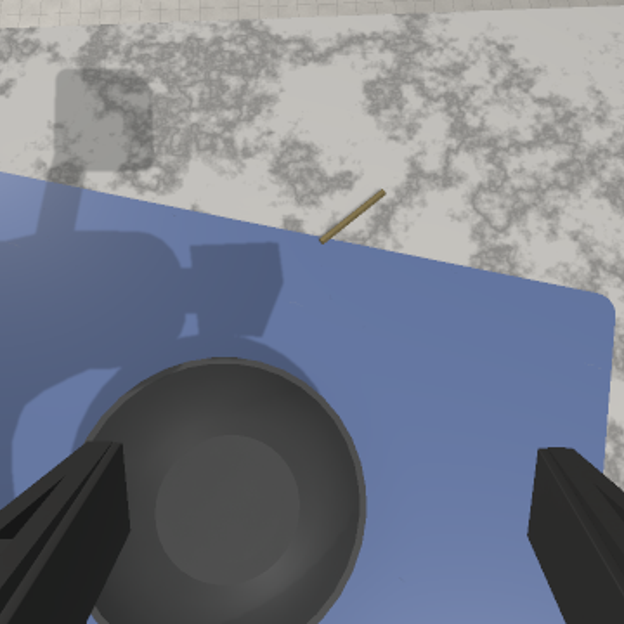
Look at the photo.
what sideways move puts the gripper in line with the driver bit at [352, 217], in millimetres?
right 10 millimetres
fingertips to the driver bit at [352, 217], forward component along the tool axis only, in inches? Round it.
around 11 inches
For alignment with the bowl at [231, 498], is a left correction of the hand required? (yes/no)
yes
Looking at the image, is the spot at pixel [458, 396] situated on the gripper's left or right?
right
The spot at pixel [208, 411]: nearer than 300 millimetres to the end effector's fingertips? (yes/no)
yes
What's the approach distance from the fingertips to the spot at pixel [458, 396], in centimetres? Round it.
around 21 centimetres
